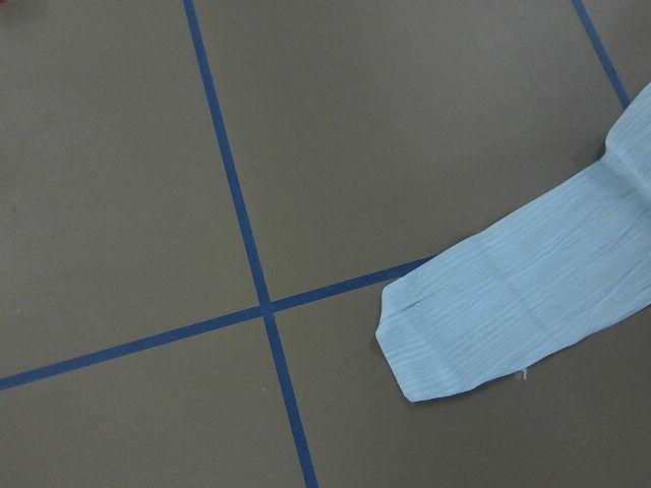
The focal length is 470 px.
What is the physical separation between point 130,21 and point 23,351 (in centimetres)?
34.7

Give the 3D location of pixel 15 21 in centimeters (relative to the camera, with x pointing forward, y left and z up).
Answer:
(50.1, 33.1, 24.0)

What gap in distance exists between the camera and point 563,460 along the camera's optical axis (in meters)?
0.398

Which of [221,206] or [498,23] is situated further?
[498,23]

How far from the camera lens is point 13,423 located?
0.409m

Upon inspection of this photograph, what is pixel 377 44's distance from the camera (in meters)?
0.491

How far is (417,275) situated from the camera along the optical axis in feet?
1.424

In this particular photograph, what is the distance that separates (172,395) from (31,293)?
16.4 centimetres

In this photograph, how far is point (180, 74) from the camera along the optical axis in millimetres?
485

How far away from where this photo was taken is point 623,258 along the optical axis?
0.436 m

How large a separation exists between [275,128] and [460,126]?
0.603ft

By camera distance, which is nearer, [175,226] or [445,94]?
[175,226]

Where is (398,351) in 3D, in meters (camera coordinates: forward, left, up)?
(0.418, -0.064, -0.093)

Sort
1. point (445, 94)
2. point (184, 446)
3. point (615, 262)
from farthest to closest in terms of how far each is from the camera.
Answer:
point (445, 94), point (615, 262), point (184, 446)

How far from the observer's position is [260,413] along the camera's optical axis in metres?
0.409

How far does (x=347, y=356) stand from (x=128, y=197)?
10.08 inches

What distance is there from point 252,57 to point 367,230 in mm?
218

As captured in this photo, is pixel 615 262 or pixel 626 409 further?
pixel 615 262

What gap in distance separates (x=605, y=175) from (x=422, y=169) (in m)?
0.175

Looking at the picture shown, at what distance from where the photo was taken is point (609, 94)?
47.6 cm

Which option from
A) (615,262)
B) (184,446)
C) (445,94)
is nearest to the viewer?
(184,446)

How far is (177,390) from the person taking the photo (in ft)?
1.357

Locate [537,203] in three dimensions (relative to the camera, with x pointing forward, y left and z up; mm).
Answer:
(450, -201, 41)
